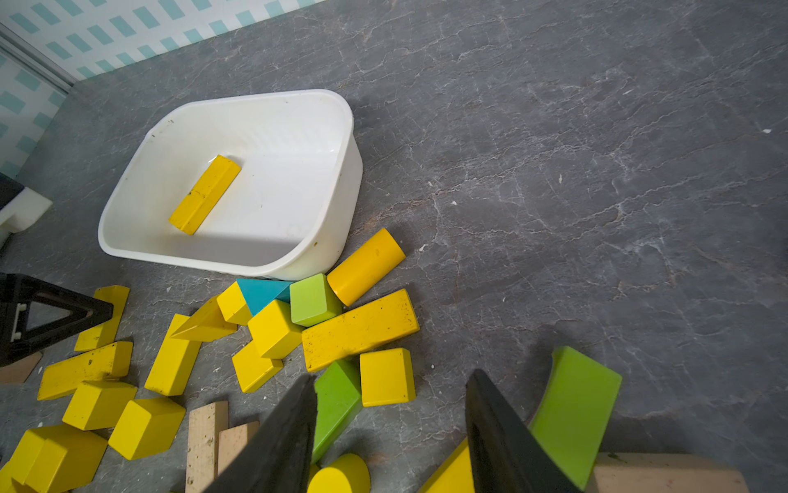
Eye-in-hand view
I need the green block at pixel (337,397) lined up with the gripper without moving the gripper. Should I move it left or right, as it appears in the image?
Right
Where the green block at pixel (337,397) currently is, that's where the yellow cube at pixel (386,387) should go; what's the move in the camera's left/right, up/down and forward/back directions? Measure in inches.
1.3 inches to the left, 0.4 inches down, 0.3 inches forward
